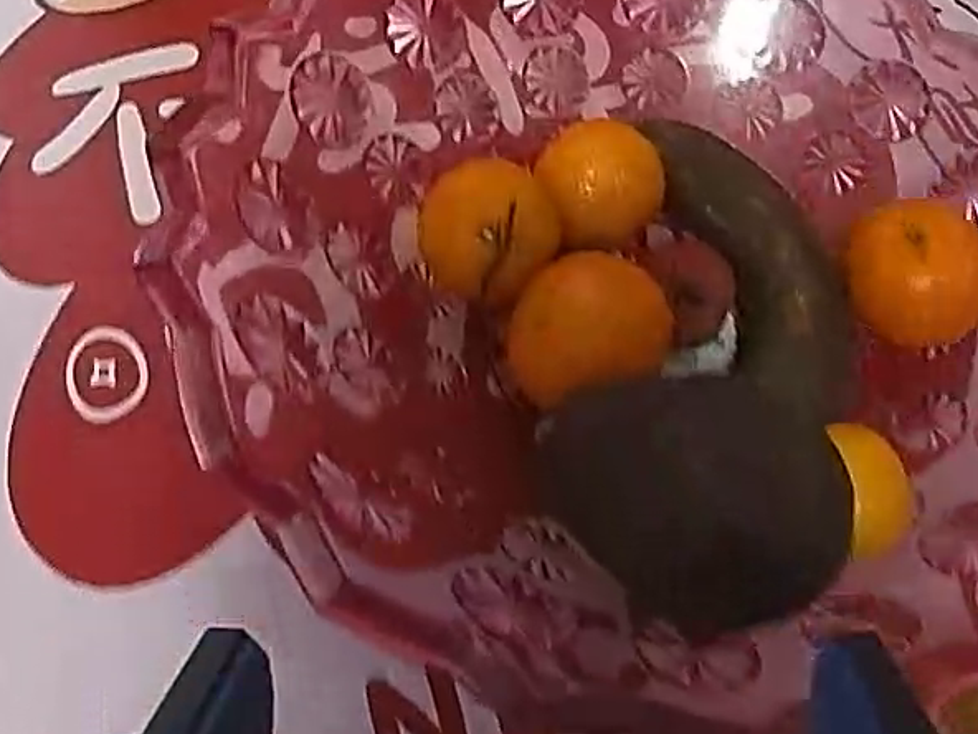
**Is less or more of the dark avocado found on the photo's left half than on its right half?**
less

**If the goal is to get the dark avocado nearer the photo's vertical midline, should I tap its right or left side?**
right

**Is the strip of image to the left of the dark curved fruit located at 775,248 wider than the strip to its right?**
yes

